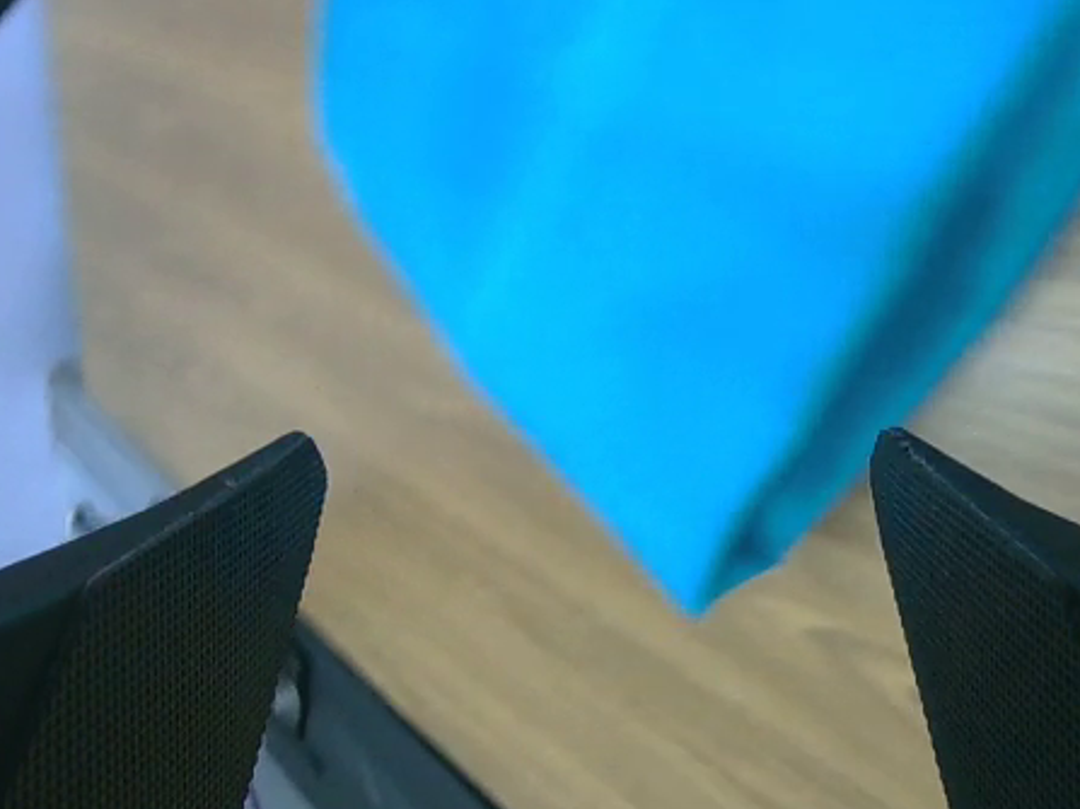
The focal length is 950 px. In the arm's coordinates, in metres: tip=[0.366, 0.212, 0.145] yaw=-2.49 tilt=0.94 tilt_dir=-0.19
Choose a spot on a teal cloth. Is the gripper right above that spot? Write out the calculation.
Teal cloth: at (723, 95)
Going straight down, the gripper lands at: (909, 328)
Error right in the picture ~ -0.048 m
Error up in the picture ~ 0.056 m
Picture right, in the arm's axes = (cos(yaw), sin(yaw)) = (cos(-2.49), sin(-2.49)) = (-0.795, -0.606)
Picture up, in the arm's axes = (-sin(yaw), cos(yaw)) = (0.606, -0.795)
Move = error right * picture right + error up * picture up = -0.048 * (-0.795, -0.606) + 0.056 * (0.606, -0.795) = (0.072, -0.015) m
Goal = tip + move = (0.366, 0.212) + (0.072, -0.015) = (0.438, 0.197) m
Length of the move = sqrt(0.072**2 + (-0.015)**2) = 0.074 m
Lined up (within 0.02 m)? 0.074 >= 0.02, so no
